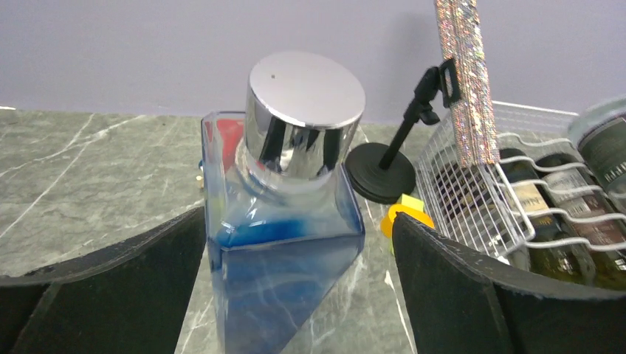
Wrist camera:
(1) Please provide the x, y, z coordinates, in cm, of the blue bottle in a frame centered at the closed fingertips of the gripper and aligned with the camera (x right, y down, z forward).
Solution: -0.3, 0.0, -3.9
